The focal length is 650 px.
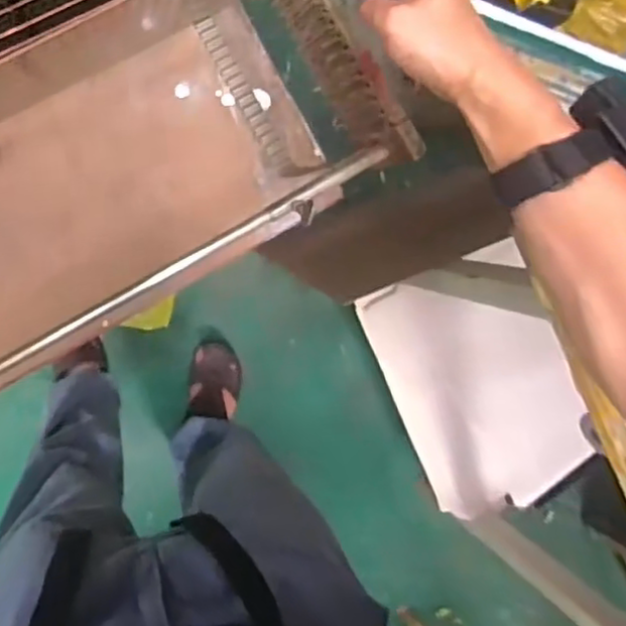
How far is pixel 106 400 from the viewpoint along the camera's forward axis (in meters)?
1.183

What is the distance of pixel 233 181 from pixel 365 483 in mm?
910

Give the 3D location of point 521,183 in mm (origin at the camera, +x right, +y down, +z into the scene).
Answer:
(116, -82, 415)

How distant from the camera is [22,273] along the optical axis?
0.736m

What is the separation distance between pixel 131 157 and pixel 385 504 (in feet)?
3.437

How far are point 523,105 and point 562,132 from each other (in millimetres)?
26

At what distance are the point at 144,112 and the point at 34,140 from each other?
139 mm

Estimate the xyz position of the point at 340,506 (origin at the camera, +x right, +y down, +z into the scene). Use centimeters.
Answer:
(2.3, 36.1, 153.9)

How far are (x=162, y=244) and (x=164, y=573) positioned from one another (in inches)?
13.56

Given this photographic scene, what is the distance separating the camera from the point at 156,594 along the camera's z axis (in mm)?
602

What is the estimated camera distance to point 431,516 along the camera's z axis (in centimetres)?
162.6

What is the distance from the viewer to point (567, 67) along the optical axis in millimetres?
881

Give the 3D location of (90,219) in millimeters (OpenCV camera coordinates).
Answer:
(-270, -112, 751)

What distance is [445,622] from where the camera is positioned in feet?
5.469

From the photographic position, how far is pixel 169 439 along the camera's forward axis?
133.0 cm

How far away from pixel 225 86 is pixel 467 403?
2.837 feet

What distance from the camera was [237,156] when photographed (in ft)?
2.613

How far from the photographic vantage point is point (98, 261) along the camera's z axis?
766mm
